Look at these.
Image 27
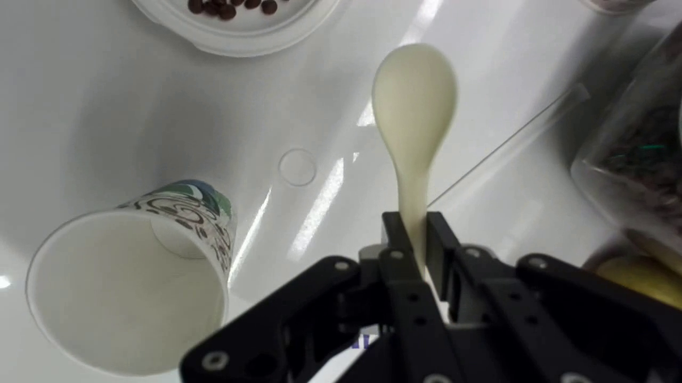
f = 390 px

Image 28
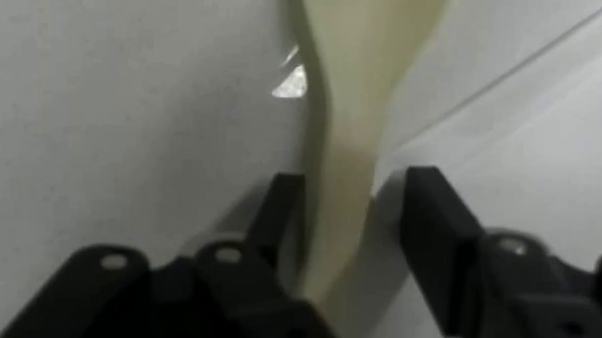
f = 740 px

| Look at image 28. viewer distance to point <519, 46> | 18.1 cm |
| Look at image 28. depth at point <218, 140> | 16.8 cm |
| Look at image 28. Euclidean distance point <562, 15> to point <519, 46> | 1.3 cm |
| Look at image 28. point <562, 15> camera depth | 18.3 cm |
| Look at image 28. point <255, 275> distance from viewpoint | 12.2 cm |
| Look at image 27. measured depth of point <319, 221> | 30.1 cm |
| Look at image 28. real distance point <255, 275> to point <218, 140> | 5.3 cm |
